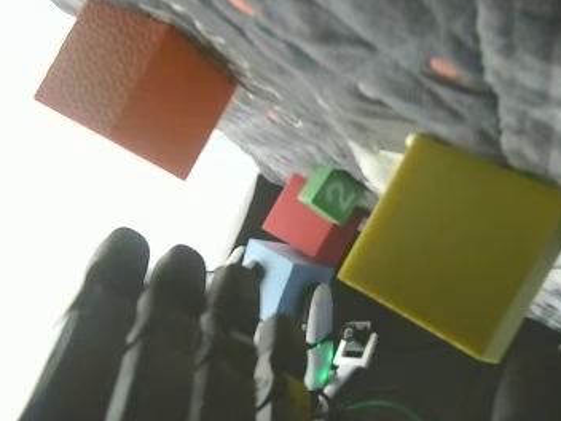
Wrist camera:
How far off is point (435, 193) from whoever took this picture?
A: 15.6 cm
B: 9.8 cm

A

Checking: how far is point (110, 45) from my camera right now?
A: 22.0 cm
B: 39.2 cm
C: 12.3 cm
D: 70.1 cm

A

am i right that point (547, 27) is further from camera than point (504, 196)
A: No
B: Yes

A

